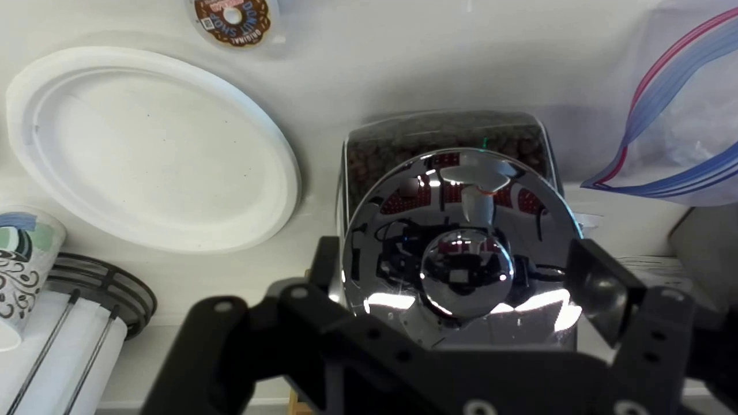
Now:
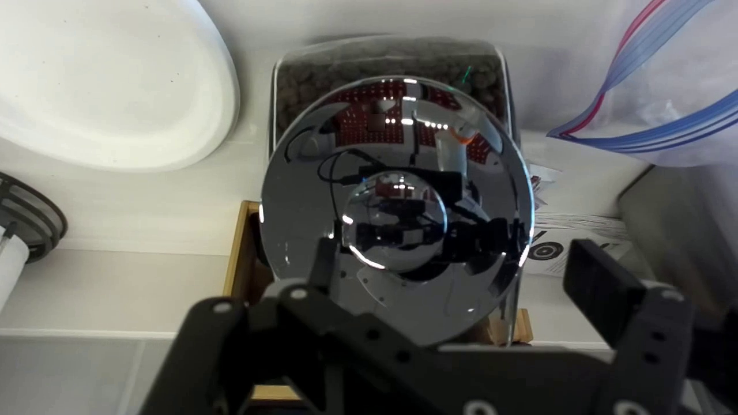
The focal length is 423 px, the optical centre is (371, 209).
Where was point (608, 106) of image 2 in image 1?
[635, 154]
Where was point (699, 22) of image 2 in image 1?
[708, 71]
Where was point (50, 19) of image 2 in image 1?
[153, 140]
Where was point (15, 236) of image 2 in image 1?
[118, 317]
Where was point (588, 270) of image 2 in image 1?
on the gripper
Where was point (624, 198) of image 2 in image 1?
[674, 237]
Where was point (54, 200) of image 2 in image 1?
[147, 283]
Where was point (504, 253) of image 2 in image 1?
moved
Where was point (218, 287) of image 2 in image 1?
hidden
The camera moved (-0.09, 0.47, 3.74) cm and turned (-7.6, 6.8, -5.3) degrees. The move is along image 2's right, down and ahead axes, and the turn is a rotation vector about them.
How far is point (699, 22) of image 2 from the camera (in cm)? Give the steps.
In image 1: (708, 71)
Lens distortion: small
With the camera's turn undone = (708, 71) rotated by (7.6, -6.8, 5.3) degrees = (659, 50)
Disparity in x = 659 − 699 = -40 px
Pixels from centre = 659 − 371 = 288 px
Depth = (focal length × move right − pixels from centre × move ahead) / disparity = (423 × (-0.09) − 288 × 3.74) / (-40) = (-38.07 − 1077.12) / (-40) = -1115.19 / (-40) = 27.9 cm
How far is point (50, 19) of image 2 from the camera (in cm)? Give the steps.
In image 1: (153, 140)
Lens distortion: small
With the camera's turn undone = (153, 140) rotated by (7.6, -6.8, 5.3) degrees = (87, 48)
Disparity in x = 87 − 50 = 37 px
Pixels from centre = 87 − 371 = -284 px
Depth = (focal length × move right − pixels from centre × move ahead) / disparity = (423 × (-0.09) − (-284) × 3.74) / 37 = (-38.07 − (-1062.16)) / 37 = 1024.09 / 37 = 27.7 cm
